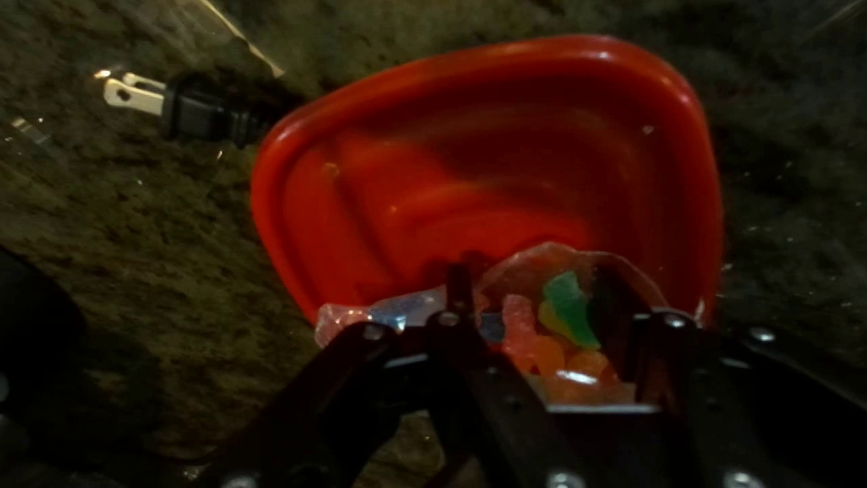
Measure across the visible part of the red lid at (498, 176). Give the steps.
Real span ≈ 15.0 cm
Endpoints: (252, 183), (715, 171)
Apparent span = sqrt((715 - 252)^2 + (183 - 171)^2) = 463 px
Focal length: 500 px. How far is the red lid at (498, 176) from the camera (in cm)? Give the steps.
Distance from the camera = focal length * real span / apparent span = 500 * 15.0 / 463 = 16.2 cm
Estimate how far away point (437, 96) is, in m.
0.151
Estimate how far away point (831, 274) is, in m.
0.176
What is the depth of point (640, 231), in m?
0.175
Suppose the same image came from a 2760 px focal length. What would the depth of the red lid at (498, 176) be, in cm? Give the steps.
Distance from the camera = focal length * real span / apparent span = 2760 * 15.0 / 463 = 89.4 cm
